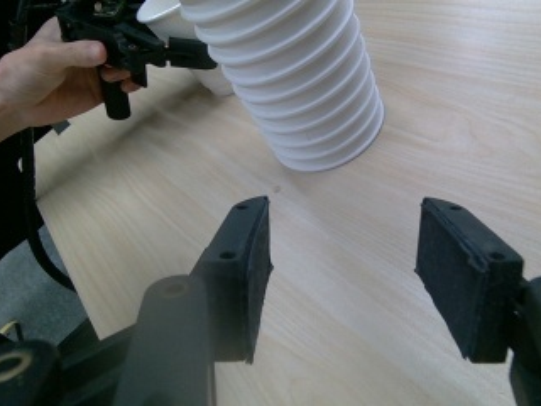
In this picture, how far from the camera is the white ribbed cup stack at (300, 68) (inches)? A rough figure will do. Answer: 8 inches
